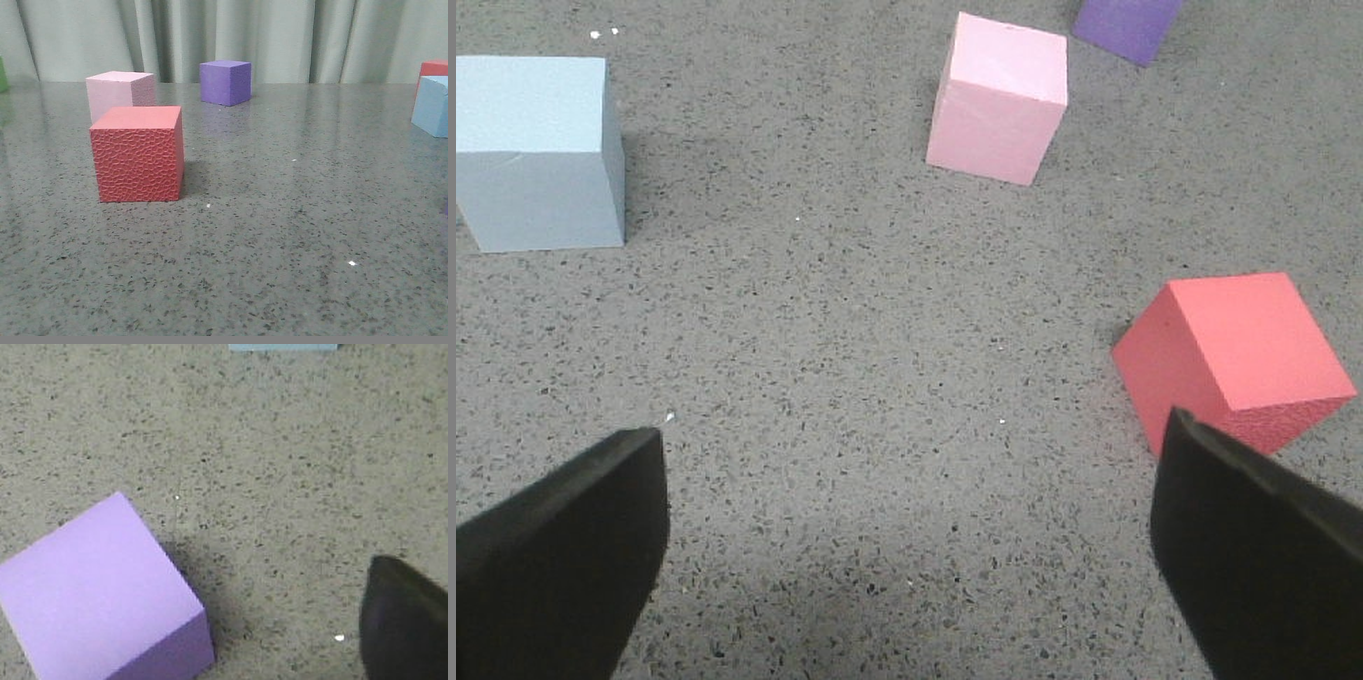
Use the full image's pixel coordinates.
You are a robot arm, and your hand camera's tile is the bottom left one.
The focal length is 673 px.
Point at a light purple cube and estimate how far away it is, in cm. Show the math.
Position in the image: (100, 614)
Endpoints: (32, 666), (179, 571)
Apparent size = √((179 − 32)² + (666 − 571)²) = 175 px
Real size ≈ 6.1 cm
Distance = focal length × real size / apparent size = 673 × 6.1 / 175 = 23.5 cm
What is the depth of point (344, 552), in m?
0.304
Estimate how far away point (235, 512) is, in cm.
32.3
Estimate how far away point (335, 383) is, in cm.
35.9
